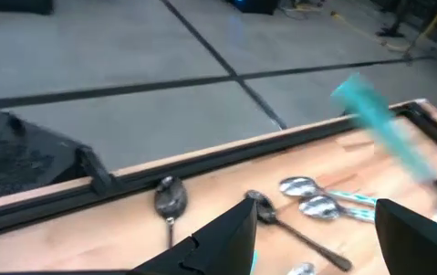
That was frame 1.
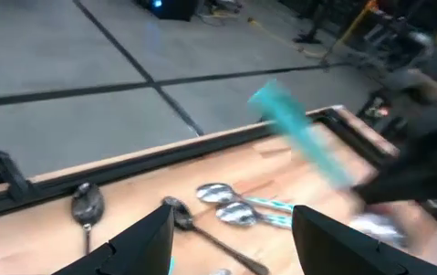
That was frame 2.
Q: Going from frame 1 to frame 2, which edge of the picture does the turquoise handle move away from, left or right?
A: right
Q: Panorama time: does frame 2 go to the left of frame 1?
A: no
